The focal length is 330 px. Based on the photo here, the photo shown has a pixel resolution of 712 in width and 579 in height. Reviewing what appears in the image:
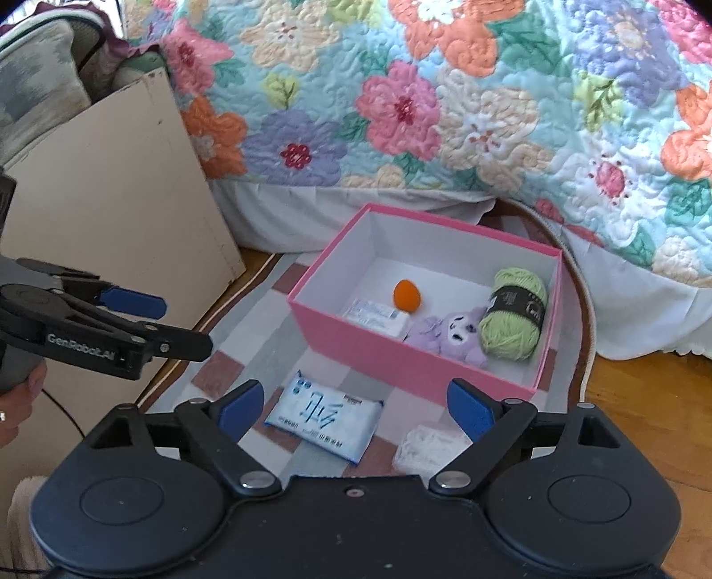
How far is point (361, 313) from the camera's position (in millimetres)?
449

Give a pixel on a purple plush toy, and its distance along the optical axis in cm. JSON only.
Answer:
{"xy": [454, 332], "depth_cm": 38.8}

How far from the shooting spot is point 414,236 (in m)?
0.472

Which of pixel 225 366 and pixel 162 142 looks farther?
pixel 225 366

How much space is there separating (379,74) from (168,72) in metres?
0.366

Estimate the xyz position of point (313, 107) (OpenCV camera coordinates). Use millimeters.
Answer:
(-61, -296, 420)

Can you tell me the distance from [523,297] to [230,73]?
1.648 ft

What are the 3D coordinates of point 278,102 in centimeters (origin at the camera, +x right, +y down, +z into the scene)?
(-11.0, -29.8, 40.2)

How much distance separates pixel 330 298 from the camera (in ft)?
1.490

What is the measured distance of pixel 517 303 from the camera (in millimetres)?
359

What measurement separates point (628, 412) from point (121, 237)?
2.344 feet

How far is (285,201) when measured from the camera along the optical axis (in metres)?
0.532

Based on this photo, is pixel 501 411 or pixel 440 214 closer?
pixel 501 411

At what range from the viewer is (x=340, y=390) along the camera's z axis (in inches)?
15.30

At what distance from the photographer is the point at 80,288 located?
174 mm

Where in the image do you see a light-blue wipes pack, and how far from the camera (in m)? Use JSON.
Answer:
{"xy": [325, 414], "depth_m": 0.368}

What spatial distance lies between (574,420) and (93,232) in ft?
1.539

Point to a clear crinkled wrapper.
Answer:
(427,448)

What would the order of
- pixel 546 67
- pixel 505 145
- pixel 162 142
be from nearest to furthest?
pixel 546 67 → pixel 505 145 → pixel 162 142

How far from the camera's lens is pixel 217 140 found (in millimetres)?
450

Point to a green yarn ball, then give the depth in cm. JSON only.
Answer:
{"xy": [516, 312], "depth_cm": 35.3}

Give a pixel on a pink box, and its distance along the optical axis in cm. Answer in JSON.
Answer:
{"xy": [378, 352], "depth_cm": 35.1}

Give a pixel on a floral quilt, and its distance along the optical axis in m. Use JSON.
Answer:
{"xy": [445, 112], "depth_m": 0.337}
